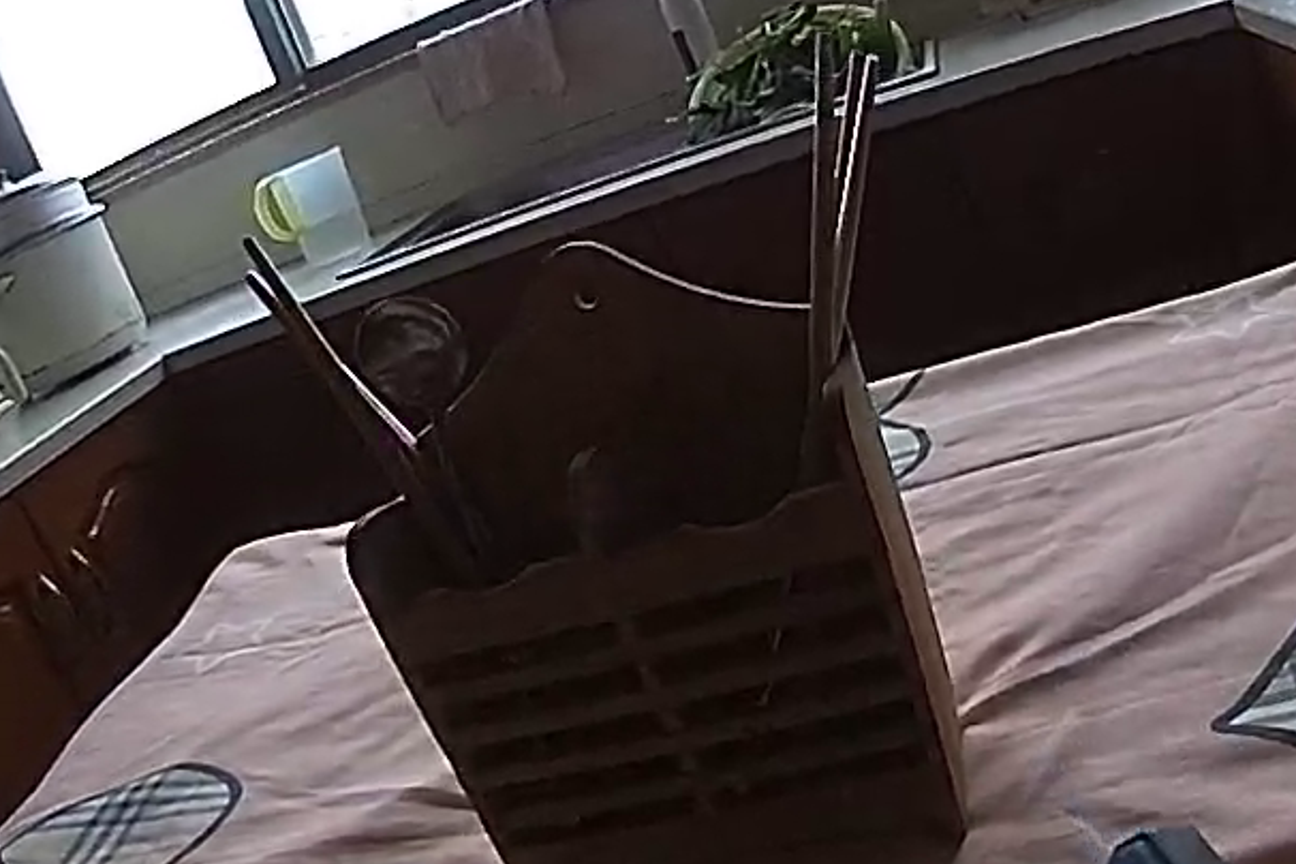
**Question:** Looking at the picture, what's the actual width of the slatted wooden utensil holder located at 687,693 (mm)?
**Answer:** ~150 millimetres

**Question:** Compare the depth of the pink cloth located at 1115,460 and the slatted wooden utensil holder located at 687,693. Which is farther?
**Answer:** the pink cloth

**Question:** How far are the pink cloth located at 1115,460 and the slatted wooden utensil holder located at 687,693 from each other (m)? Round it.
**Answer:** ~0.27 metres

